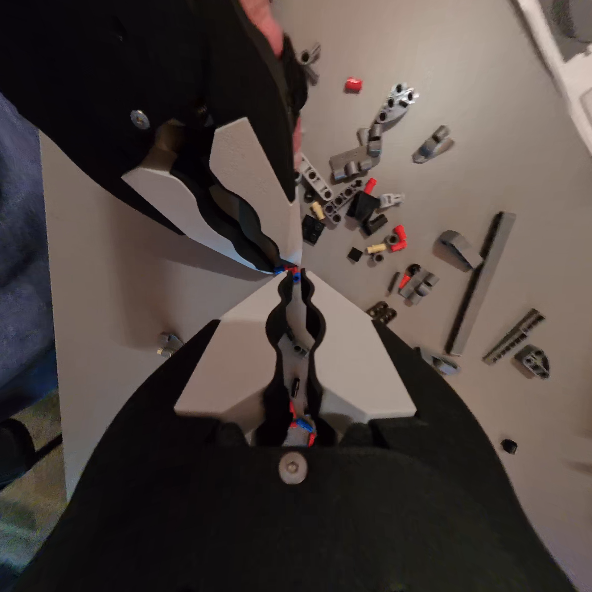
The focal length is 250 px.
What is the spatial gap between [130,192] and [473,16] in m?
0.212

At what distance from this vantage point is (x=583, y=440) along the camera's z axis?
0.637ft

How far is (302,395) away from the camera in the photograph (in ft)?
0.693

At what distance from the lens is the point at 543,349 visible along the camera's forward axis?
0.182m

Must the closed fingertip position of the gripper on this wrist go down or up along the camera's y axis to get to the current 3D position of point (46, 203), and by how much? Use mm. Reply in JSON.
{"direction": "up", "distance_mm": 57}

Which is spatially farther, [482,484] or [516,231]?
[516,231]

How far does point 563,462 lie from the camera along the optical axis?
20.0cm

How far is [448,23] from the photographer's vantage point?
0.144 metres

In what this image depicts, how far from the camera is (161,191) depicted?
0.380 feet

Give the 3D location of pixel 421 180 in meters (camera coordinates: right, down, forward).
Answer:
(0.083, -0.077, 0.165)

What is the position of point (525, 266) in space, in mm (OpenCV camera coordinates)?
(157, -20, 170)

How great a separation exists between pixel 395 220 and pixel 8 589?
302.2 cm

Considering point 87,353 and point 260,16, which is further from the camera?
point 87,353

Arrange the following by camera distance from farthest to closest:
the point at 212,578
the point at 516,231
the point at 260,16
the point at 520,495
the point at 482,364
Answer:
the point at 520,495, the point at 482,364, the point at 516,231, the point at 260,16, the point at 212,578

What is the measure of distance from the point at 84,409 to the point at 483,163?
0.383m

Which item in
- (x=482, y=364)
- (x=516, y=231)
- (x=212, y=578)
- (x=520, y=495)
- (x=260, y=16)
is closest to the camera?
(x=212, y=578)

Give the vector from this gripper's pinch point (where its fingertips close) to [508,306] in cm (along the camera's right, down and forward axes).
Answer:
(15.1, 2.2, 2.5)

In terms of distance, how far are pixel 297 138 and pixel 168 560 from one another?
160 millimetres

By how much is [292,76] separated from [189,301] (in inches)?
6.35

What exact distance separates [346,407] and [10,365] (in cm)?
28.1

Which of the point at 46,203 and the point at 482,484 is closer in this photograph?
the point at 482,484

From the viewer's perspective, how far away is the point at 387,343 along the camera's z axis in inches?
3.31

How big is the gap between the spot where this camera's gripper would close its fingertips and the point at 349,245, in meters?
0.051

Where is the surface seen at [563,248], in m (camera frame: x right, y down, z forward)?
(0.178, -0.032, 0.165)

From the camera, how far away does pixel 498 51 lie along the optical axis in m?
0.145

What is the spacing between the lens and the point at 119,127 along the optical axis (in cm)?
8.9

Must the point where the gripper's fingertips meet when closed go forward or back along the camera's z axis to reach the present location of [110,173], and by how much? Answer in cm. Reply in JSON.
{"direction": "back", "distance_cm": 4.4}
